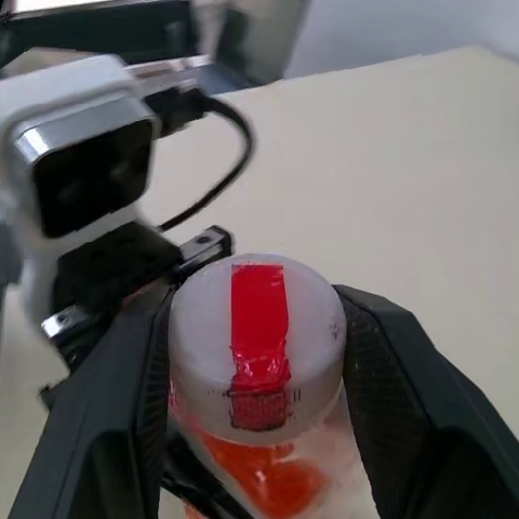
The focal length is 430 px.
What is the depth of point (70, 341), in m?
0.14
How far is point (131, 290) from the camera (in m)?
0.14
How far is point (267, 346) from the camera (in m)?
0.08
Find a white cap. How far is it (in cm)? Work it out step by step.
Pixel: (258, 327)
Edge pixels: (257, 254), (257, 443)
Span in the image = 443 - 254 = 189 px
Physical span ≈ 4.0 cm
Distance from the camera = focal length · physical span / span in the image = 430 · 4.0 / 189 = 9.1 cm
